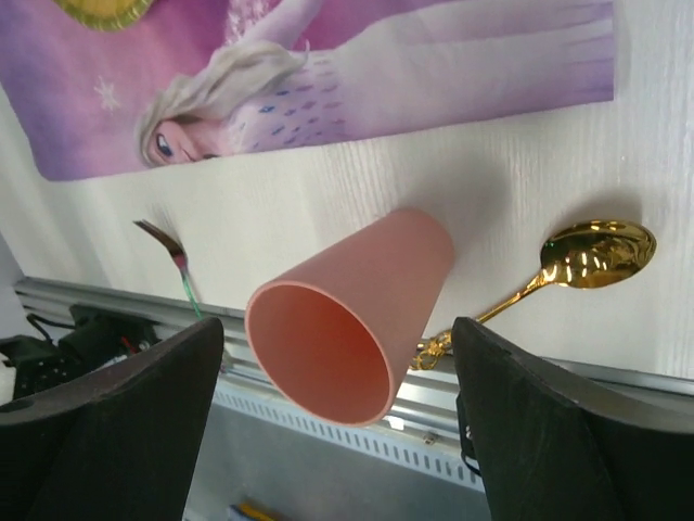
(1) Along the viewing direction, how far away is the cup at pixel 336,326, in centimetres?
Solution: 25.2 centimetres
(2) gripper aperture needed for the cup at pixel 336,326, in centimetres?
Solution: 7.2 centimetres
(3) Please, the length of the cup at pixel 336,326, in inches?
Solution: 4.7 inches
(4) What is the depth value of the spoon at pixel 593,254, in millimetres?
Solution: 223 millimetres
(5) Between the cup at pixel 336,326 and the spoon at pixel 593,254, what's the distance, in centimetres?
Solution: 14.6 centimetres
